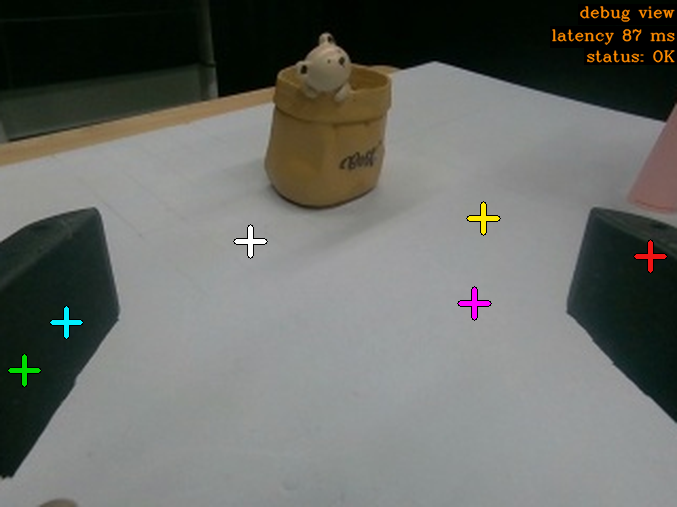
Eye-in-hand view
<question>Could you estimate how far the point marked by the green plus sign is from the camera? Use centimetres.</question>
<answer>6.2 cm</answer>
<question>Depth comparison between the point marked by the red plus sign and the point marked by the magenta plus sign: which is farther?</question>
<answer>the point marked by the magenta plus sign</answer>
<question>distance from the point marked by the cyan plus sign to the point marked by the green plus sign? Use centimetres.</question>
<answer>1.1 cm</answer>
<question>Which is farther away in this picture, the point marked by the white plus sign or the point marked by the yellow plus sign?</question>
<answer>the point marked by the yellow plus sign</answer>
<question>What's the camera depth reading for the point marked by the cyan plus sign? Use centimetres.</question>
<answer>7.1 cm</answer>
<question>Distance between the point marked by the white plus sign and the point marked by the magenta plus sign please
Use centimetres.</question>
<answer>13.3 cm</answer>
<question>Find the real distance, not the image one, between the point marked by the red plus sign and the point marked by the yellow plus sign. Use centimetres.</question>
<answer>25.1 cm</answer>
